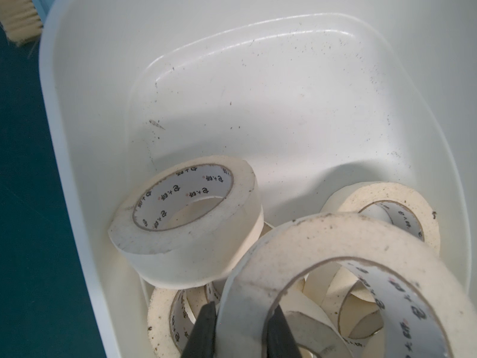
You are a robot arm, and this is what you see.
Query: Planning a pinch grasp on the masking tape roll at column 167, row 251: how wide is it in inches?
Result: 3.9
Query: What depth would a depth sensor at the camera report for the masking tape roll at column 167, row 251 in inches?
Result: 4.8
